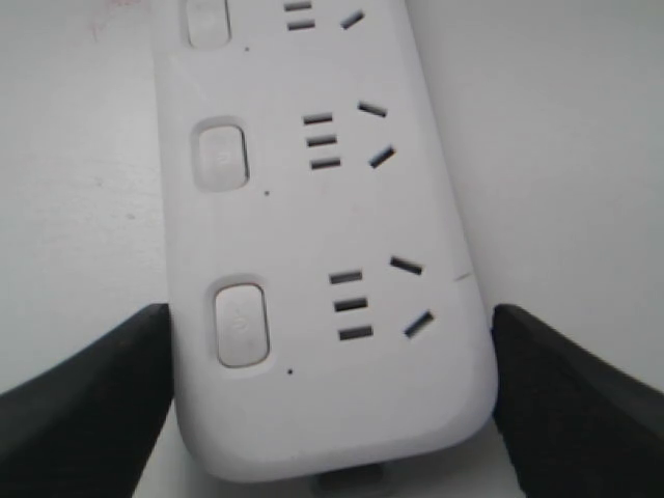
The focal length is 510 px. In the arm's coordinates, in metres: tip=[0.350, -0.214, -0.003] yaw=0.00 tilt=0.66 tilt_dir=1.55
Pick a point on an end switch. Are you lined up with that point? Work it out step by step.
End switch: at (242, 325)
Going straight down, the gripper lands at: (337, 362)
Gap right in the image ≈ -0.021 m
Gap up in the image ≈ 0.007 m
Image right, in the arm's axes = (cos(yaw), sin(yaw)) = (cos(0.00), sin(0.00)) = (1.000, 0.000)
Image up, in the arm's axes = (-sin(yaw), cos(yaw)) = (0.000, 1.000)
Move = gap right × image right + gap up × image up = -0.021 × (1.000, 0.000) + 0.007 × (0.000, 1.000) = (-0.021, 0.007) m
New position = tip + move = (0.350, -0.214) + (-0.021, 0.007) = (0.329, -0.207) m
Distance to move = √((-0.021)² + 0.007²) = 0.022 m
Lined up (within 0.02 m)? 0.022 ≥ 0.02, so no
